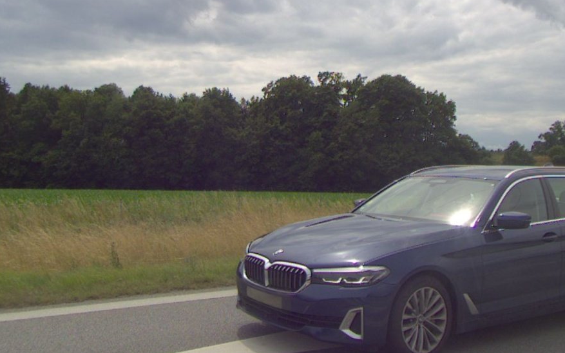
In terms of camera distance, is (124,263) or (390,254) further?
(124,263)

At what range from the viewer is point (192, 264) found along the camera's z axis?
881 cm

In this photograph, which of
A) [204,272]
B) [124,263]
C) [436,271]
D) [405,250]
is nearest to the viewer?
[436,271]

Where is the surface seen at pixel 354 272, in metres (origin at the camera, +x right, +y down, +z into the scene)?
(0.65, 0.86, 6.01)

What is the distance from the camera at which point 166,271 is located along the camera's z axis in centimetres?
809

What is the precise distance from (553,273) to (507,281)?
2.35 ft

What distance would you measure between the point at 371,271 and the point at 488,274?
1.01m

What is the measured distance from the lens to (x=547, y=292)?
6.10 m

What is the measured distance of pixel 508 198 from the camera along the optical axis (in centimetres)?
763

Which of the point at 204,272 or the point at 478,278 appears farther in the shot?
the point at 204,272

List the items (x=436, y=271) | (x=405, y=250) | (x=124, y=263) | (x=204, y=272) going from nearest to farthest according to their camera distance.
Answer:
1. (x=436, y=271)
2. (x=405, y=250)
3. (x=204, y=272)
4. (x=124, y=263)

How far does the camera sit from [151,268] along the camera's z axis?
8311 mm

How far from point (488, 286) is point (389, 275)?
2.68 feet

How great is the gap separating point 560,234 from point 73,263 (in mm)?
5892

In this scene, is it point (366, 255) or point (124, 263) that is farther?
point (124, 263)

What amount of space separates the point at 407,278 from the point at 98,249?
6.35 meters

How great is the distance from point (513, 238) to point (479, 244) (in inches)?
14.9

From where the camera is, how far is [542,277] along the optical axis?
236 inches

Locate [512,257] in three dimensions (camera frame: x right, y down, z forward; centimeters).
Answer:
(199, 68, 568)

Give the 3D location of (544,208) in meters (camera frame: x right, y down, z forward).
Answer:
(2.82, 0.33, 7.10)

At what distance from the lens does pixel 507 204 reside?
7.53 meters

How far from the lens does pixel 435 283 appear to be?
5310 millimetres

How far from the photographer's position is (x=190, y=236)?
44.2 feet
